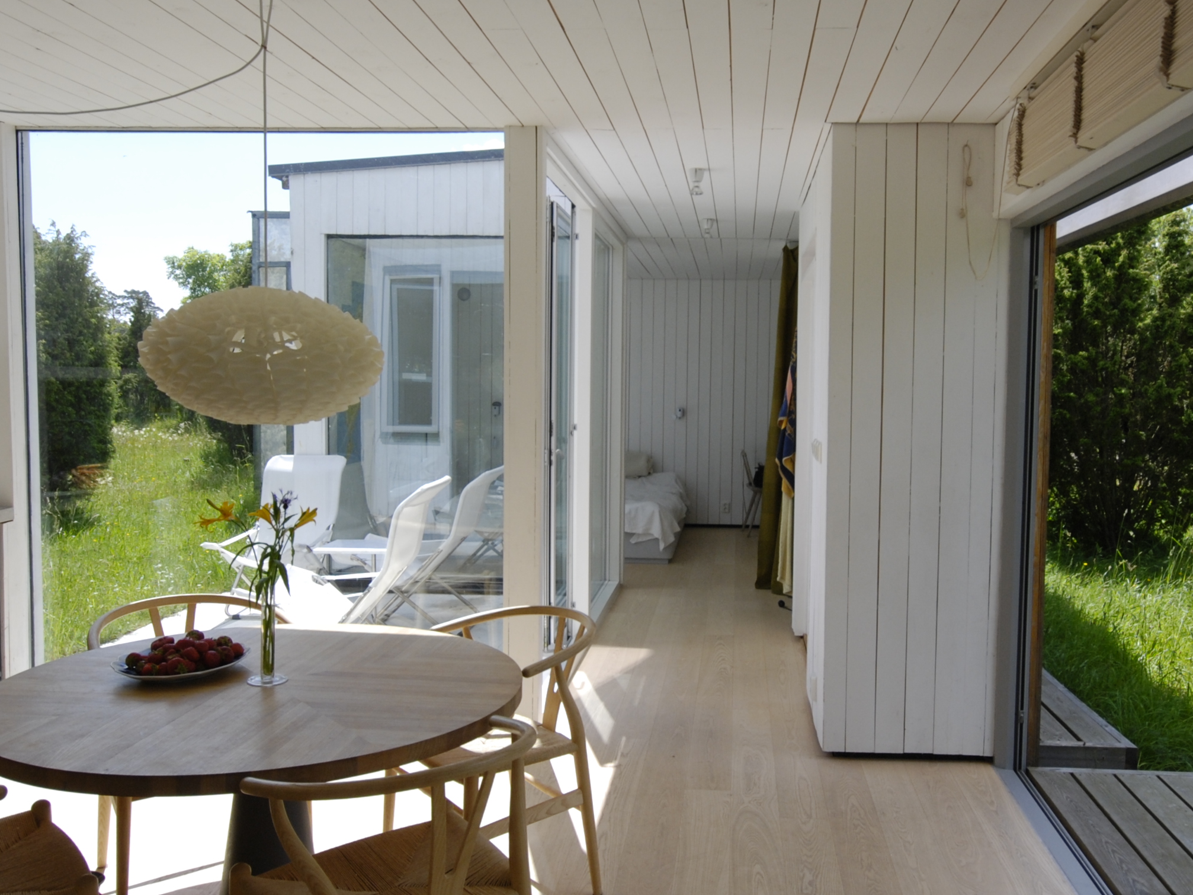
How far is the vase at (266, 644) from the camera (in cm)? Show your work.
Opposite edges: (273, 603), (259, 686)
Physical span ~ 20.2 cm
Span in pixels = sqrt((273 - 259)**2 + (686 - 603)**2) = 84 px
Focal length ~ 960 px
Depth = focal length * physical span / span in pixels = 960 * 20.2 / 84 = 230.9 cm
